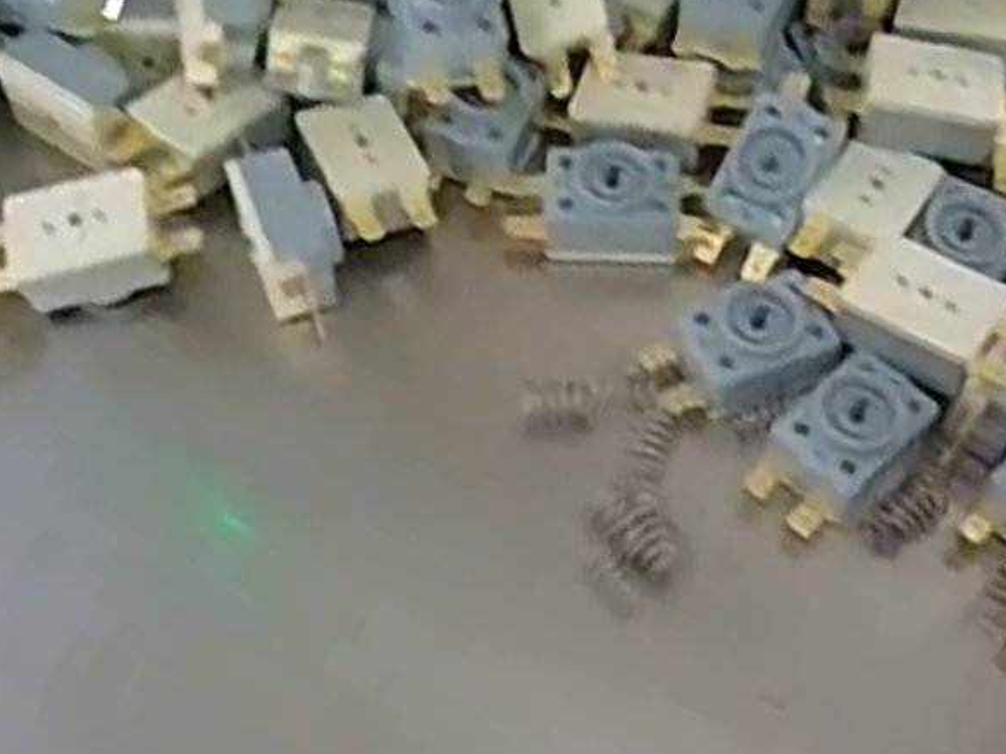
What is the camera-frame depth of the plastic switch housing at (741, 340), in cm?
35.2
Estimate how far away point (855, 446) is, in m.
0.33
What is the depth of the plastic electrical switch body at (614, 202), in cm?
37.5
